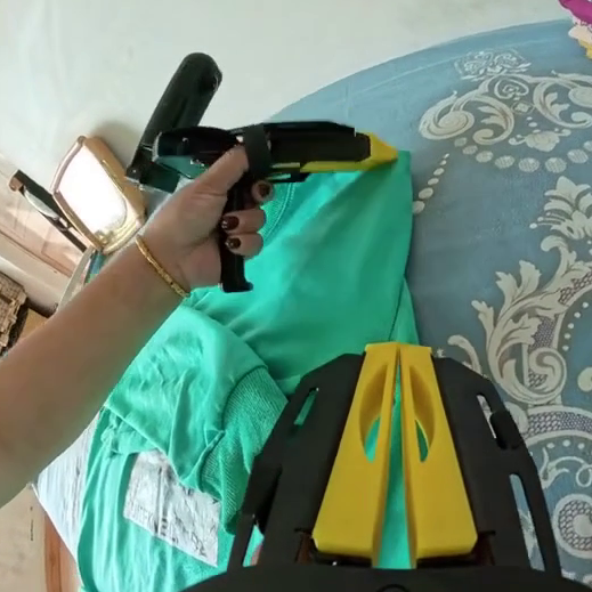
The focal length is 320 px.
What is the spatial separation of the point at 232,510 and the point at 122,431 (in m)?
0.313

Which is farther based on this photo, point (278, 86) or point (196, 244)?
point (278, 86)

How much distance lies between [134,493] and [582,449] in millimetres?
534

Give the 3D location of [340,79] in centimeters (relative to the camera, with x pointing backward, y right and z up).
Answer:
(-65.8, 6.7, 49.9)

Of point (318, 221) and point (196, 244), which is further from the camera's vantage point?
point (318, 221)

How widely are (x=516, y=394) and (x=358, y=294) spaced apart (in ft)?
0.485

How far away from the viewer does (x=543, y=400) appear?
14.3cm

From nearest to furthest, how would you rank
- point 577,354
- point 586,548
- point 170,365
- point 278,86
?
point 586,548 → point 577,354 → point 170,365 → point 278,86

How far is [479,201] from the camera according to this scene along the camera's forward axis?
0.843 feet

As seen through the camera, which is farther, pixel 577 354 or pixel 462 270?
pixel 462 270

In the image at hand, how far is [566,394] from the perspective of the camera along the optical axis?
0.445ft

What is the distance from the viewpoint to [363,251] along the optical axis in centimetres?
28.7

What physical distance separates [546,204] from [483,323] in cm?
12.7

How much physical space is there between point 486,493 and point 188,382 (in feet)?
1.204

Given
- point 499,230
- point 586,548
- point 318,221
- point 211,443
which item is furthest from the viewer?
point 318,221

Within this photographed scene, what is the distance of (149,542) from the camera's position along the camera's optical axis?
1.043 ft

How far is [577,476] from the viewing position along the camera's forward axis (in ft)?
0.353

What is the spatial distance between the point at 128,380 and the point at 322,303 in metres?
0.394

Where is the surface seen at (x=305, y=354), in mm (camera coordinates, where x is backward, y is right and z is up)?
(-277, 7, -50)

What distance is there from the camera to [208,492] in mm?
265

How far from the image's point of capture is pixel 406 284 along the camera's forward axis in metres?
0.250

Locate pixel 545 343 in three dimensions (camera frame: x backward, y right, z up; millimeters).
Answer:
(-158, 157, -26)

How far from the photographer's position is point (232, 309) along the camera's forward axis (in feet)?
1.311
